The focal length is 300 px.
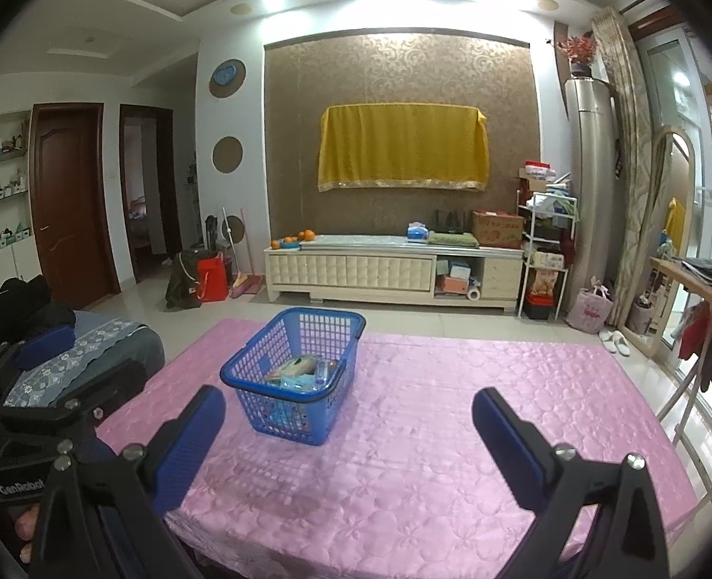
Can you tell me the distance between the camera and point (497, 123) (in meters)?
1.685

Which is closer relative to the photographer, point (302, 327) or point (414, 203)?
point (302, 327)

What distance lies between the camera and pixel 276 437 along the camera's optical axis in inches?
16.89

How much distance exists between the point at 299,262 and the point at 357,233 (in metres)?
0.505

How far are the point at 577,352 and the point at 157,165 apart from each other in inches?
163.41

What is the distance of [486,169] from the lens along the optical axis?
1.745 metres

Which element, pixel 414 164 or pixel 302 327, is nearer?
pixel 302 327

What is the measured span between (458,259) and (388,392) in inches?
58.19

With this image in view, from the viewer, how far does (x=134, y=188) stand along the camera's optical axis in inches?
128.21

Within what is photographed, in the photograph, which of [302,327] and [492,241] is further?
[492,241]

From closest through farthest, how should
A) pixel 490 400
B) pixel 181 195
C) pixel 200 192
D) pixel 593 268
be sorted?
pixel 490 400 → pixel 593 268 → pixel 200 192 → pixel 181 195

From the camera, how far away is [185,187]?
301.4cm

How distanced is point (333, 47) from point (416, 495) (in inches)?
97.95

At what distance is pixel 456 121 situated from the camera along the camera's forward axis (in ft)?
5.535

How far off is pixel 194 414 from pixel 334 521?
0.325 meters

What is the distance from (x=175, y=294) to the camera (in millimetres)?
1871

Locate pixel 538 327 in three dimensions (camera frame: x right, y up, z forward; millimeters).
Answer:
(1162, -225, 1615)

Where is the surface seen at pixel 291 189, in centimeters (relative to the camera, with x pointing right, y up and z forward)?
(-47.9, 75.8, 212.3)

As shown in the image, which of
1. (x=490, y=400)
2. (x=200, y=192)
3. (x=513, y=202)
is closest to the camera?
(x=490, y=400)

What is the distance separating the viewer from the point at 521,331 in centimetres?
157.4

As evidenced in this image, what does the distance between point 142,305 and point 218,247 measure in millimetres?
842

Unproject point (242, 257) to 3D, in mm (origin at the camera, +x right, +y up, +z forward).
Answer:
(-926, 271, 2307)

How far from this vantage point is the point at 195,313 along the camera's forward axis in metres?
1.879
